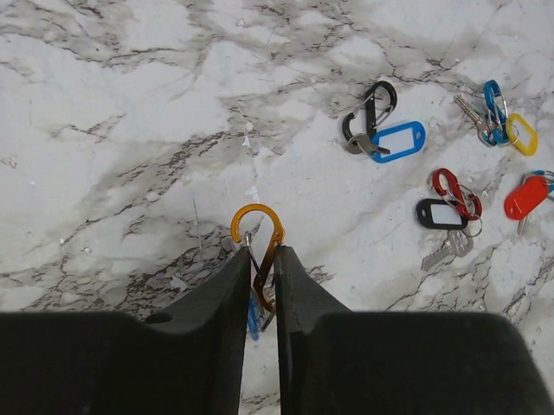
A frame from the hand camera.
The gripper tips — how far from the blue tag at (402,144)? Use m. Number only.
0.140
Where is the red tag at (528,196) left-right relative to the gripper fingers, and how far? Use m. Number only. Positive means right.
0.212
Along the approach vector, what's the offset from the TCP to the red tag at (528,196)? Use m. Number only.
0.103
